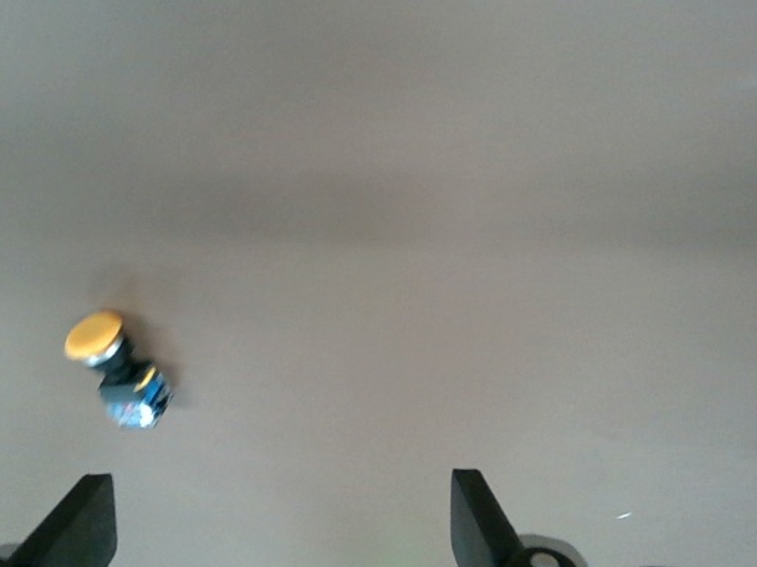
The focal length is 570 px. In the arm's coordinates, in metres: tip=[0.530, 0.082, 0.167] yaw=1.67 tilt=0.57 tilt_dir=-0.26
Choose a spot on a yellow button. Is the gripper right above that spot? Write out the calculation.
Yellow button: pixel (97, 332)
Going straight down, the gripper lands at: (373, 199)
Gap right in the image ~ -0.177 m
Gap up in the image ~ -0.106 m
Image right, in the arm's axes = (cos(yaw), sin(yaw)) = (cos(1.67), sin(1.67)) = (-0.099, 0.995)
Image up, in the arm's axes = (-sin(yaw), cos(yaw)) = (-0.995, -0.099)
Move = gap right * image right + gap up * image up = -0.177 * (-0.099, 0.995) + (-0.106) * (-0.995, -0.099) = (0.123, -0.166) m
Goal = tip + move = (0.530, 0.082) + (0.123, -0.166) = (0.653, -0.084) m
Length of the move = sqrt(0.123**2 + (-0.166)**2) = 0.207 m
Lined up (within 0.02 m)? 0.207 >= 0.02, so no
